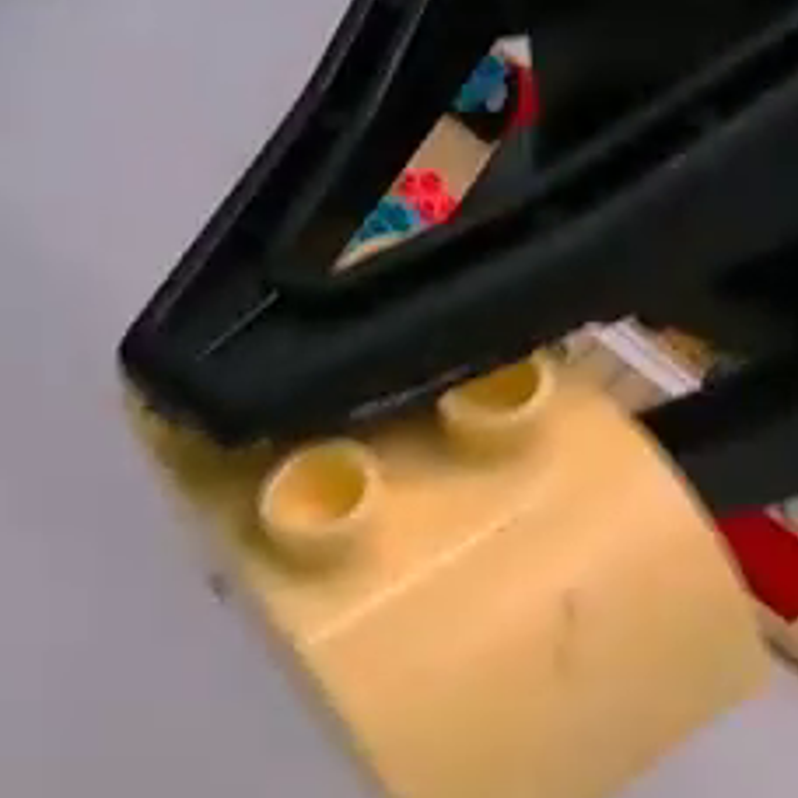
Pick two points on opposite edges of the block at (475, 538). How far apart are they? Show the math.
Physical size ≈ 3.2 cm
Endpoints: (293, 667), (639, 423)
Size in pixels = sqrt((639 - 293)^2 + (667 - 423)^2) = 423 px
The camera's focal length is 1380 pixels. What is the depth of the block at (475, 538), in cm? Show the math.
Depth = focal length * physical size / size in pixels = 1380 * 3.2 / 423 = 10.4 cm
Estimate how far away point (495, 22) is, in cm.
14.0
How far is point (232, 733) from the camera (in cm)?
37.5
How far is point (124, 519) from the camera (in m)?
0.397
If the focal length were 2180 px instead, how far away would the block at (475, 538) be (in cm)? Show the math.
Depth = focal length * physical size / size in pixels = 2180 * 3.2 / 423 = 16.5 cm
